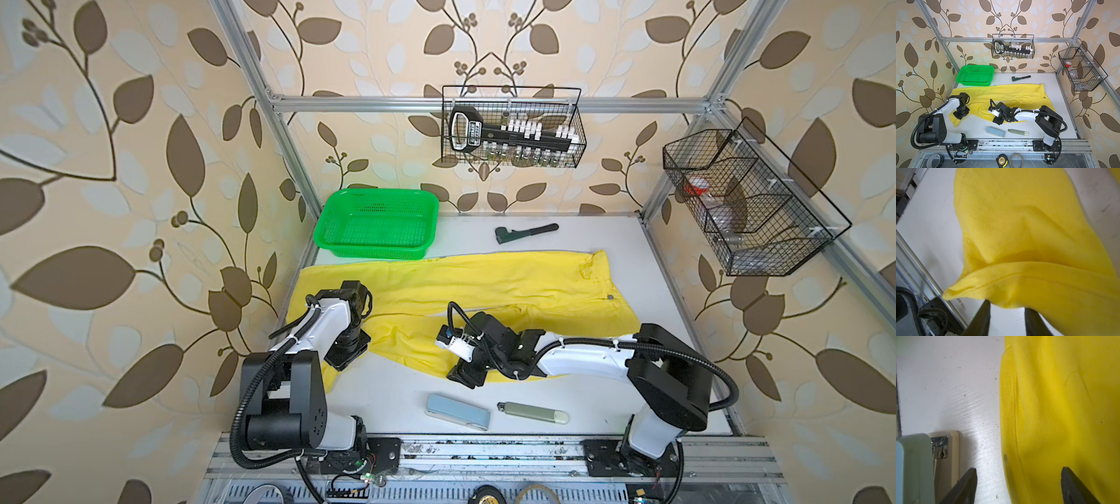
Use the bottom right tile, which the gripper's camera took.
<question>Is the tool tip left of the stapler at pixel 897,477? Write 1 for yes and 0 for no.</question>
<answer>0</answer>
